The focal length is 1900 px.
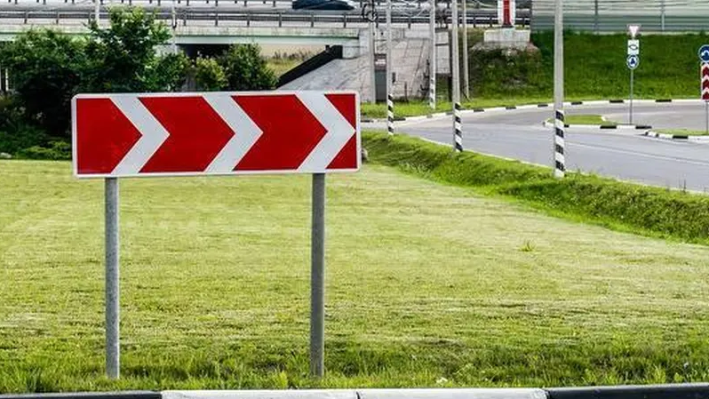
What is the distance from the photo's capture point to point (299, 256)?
59.8ft

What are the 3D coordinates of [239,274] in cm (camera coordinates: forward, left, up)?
(1622, 97, -63)

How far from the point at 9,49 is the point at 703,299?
49.2 m

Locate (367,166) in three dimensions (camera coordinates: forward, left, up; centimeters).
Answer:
(4746, -32, 82)

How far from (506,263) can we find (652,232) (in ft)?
31.7

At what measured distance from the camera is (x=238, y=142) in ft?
34.8

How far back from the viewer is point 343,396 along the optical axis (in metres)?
9.81

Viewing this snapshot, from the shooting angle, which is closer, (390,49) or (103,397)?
(103,397)

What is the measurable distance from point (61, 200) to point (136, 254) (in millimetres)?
13341

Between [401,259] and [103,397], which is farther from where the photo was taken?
[401,259]

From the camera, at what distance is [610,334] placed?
12.0 metres

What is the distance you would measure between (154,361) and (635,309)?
13.5 feet

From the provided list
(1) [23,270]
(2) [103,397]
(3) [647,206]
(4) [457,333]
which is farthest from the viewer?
(3) [647,206]

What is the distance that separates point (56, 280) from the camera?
15.5 metres

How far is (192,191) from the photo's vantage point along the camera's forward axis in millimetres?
33458

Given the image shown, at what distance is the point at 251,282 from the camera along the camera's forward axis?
15496 mm

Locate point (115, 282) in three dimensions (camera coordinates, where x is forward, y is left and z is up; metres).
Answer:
(10.54, 1.30, -0.45)

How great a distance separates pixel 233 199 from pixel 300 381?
67.4 ft

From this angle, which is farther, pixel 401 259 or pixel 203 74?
pixel 203 74

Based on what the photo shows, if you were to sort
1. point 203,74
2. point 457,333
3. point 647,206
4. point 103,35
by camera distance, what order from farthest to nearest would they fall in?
1. point 203,74
2. point 103,35
3. point 647,206
4. point 457,333

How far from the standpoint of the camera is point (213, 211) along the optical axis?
26.8 m

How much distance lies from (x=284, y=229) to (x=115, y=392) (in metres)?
12.5

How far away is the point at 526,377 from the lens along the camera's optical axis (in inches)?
412
